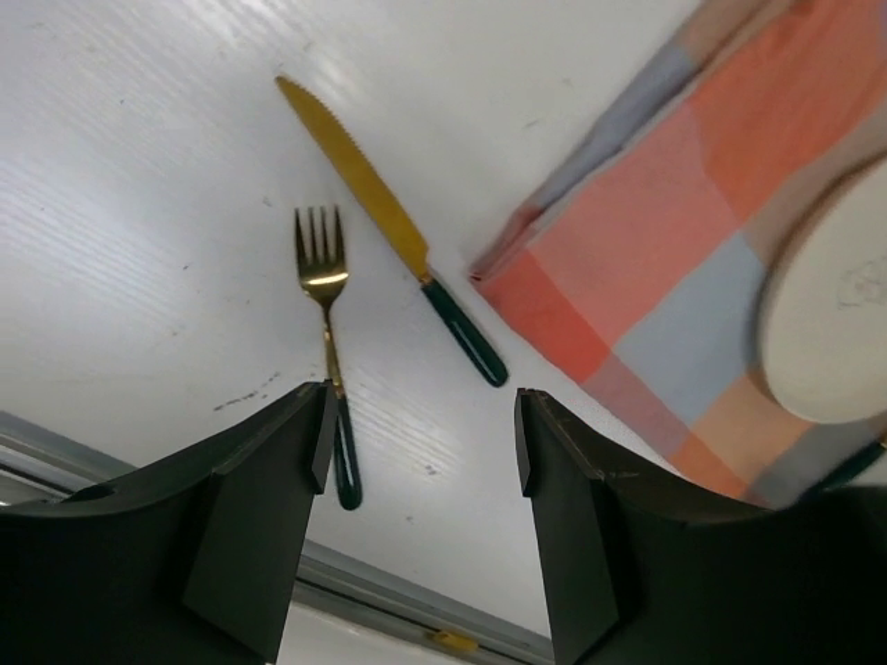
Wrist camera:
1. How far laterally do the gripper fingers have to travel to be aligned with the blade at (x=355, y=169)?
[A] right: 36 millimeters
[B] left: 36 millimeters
B
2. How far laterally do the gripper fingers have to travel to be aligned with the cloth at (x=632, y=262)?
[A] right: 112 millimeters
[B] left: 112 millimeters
A
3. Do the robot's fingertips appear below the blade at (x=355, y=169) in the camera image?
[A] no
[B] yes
B
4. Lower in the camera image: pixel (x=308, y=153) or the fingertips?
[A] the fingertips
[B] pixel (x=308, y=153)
A
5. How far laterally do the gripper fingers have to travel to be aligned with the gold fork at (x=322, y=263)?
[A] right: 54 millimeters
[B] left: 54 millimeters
B
